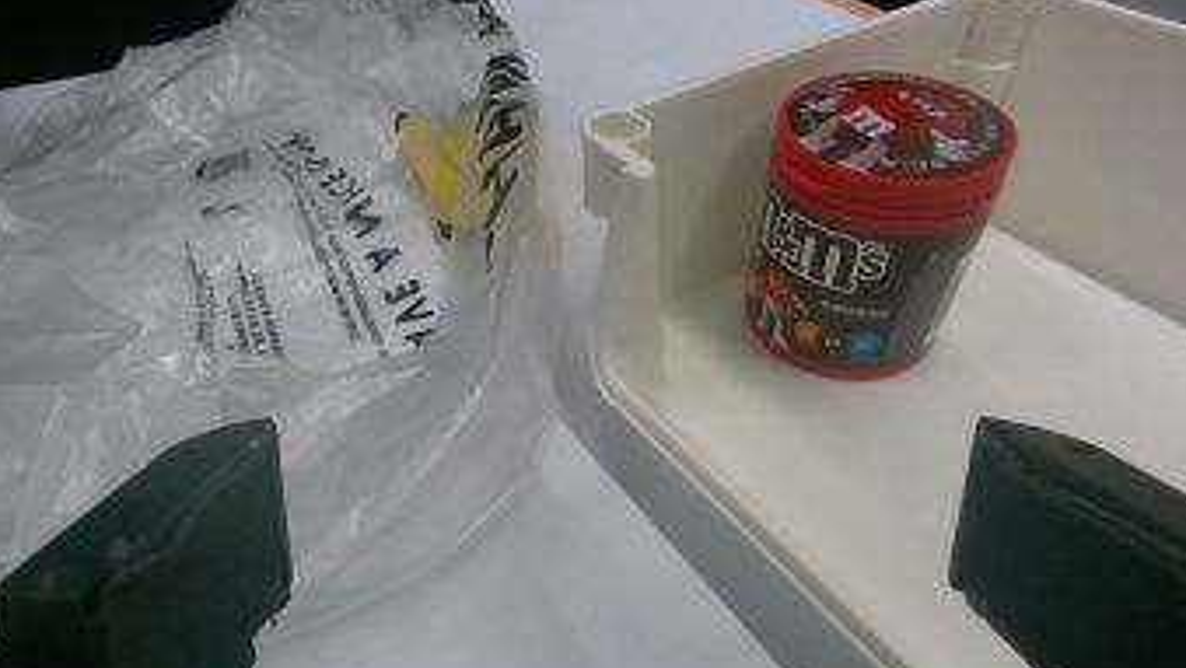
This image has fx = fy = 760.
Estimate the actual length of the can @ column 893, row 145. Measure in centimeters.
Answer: approx. 9.1 centimetres
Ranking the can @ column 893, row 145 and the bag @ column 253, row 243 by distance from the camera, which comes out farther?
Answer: the bag
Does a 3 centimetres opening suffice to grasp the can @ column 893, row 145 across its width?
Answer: nope
